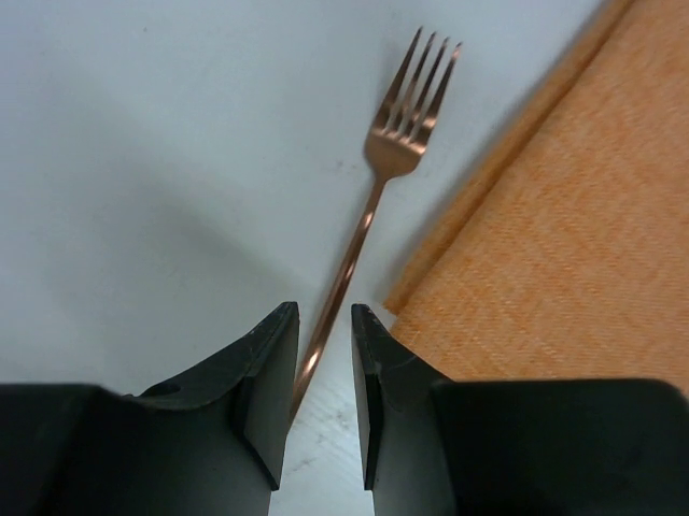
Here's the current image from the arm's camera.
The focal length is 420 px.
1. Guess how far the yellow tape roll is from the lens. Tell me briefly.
I can't spot any yellow tape roll.
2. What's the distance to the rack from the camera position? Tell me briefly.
I can't spot any rack.
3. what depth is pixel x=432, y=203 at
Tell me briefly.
It's 19.3 cm away.
